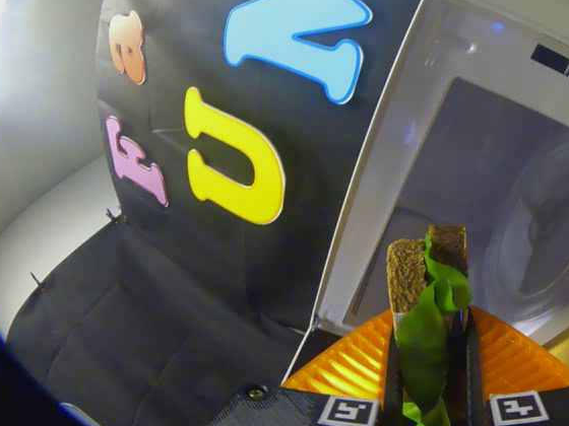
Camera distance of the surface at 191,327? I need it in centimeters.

It's about 99.8 cm away.

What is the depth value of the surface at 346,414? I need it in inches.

2.6 in, roughly.

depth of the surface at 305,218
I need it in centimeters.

That's 71.3 cm.

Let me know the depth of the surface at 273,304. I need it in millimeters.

Roughly 991 mm.

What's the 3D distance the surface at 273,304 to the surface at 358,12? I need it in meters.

Around 0.885 m.

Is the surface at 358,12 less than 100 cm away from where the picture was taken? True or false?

true

